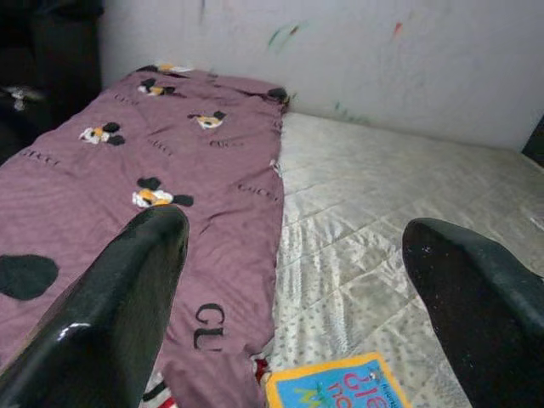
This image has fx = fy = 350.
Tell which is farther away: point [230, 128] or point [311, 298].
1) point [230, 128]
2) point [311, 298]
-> 1)
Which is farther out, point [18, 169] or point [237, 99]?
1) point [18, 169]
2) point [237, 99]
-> 2)
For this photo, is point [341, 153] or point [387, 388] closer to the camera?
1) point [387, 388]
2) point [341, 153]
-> 1)
